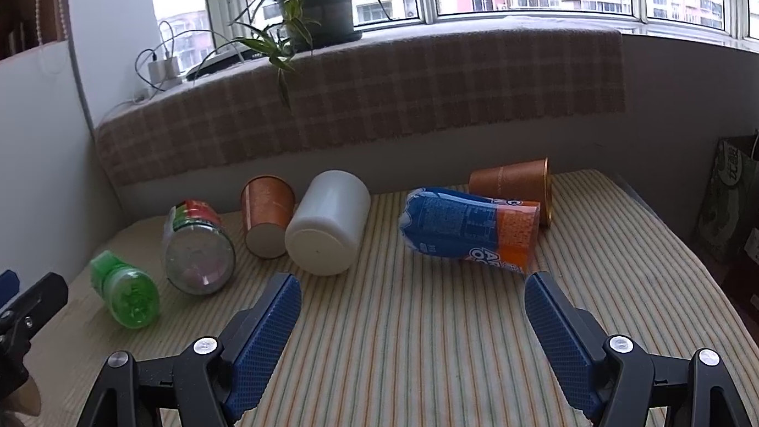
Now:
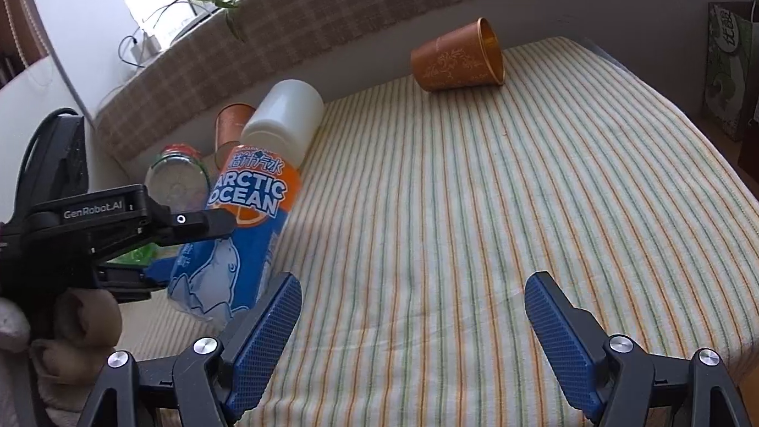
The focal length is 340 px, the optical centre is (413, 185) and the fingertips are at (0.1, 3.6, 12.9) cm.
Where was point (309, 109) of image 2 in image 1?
[361, 209]
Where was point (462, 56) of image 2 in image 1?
[523, 193]
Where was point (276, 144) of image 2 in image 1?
[329, 245]
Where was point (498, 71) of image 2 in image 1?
[548, 211]
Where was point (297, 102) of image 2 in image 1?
[349, 199]
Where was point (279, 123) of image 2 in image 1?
[335, 224]
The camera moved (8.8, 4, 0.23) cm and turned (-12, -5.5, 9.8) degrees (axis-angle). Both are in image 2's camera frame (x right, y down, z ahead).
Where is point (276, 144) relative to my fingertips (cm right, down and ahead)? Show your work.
Same point in image 1: (329, 245)
Lens distortion: too large to triangulate
Depth ≈ 29.9 cm
Right of the camera ≈ -12.9 cm
Down from the camera ≈ -3.9 cm
Offset = (right, down, depth) − fingertips = (-12.9, -3.9, 29.9) − (0.1, 3.6, 12.9) = (-13.0, -7.5, 17.0) cm
Is that point where the fingertips would close? no
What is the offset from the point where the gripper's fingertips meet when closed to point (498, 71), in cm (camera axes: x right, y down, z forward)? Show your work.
Same point in image 1: (548, 211)
Lens distortion: small
With the camera's turn undone = (548, 211) rotated by (12, 5.5, -9.8) degrees = (586, 112)
Disparity in x = 586 − 498 = 88 px
Pixels from centre = 586 − 413 = 173 px
Depth = (focal length × move right − pixels from centre × move ahead) ÷ disparity = (340 × 8.8 − 173 × 0.23) ÷ 88 = (2992 − 39.79) ÷ 88 = 2952.21 ÷ 88 = 33.5 cm
Right of the camera ≈ 8.9 cm
Down from the camera ≈ -12.0 cm
Offset = (right, down, depth) − fingertips = (8.9, -12.0, 33.5) − (0.1, 3.6, 12.9) = (8.8, -15.6, 20.6) cm
Is that point where the fingertips would close? no
